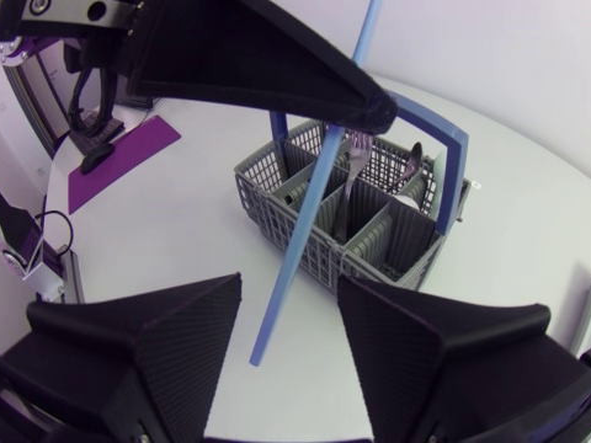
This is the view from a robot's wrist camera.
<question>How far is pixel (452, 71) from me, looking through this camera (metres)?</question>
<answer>approx. 0.534 metres</answer>
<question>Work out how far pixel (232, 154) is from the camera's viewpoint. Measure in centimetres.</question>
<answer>approx. 54.0 centimetres</answer>
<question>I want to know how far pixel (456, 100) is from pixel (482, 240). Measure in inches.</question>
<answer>approx. 17.3 inches</answer>
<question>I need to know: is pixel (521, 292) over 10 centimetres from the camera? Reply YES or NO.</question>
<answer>YES</answer>
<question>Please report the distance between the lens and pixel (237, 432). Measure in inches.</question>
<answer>approx. 9.0 inches</answer>
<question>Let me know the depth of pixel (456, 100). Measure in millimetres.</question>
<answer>approx. 577 millimetres</answer>
